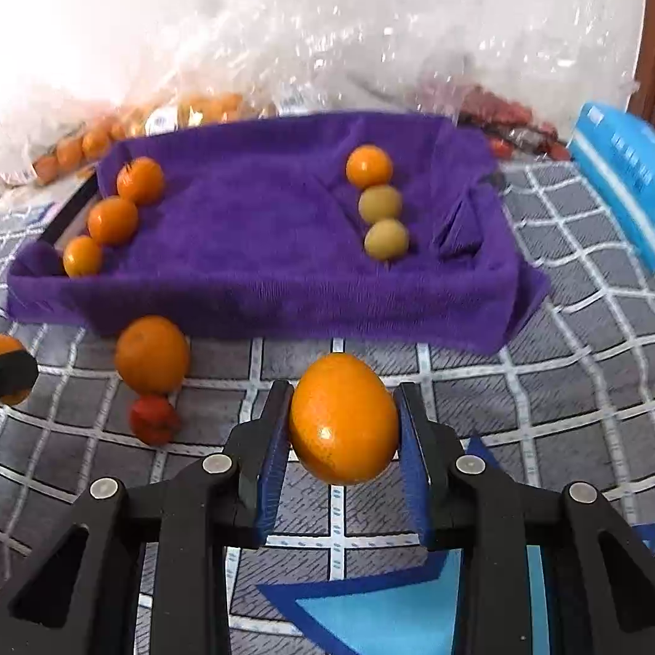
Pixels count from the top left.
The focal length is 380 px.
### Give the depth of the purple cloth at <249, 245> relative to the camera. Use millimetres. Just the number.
243

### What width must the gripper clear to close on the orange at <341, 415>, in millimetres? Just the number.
30

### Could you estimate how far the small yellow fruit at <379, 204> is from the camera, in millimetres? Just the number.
234

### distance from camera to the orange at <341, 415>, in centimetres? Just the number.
9.8

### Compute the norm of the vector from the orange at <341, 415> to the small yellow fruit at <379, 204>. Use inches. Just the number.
6.5

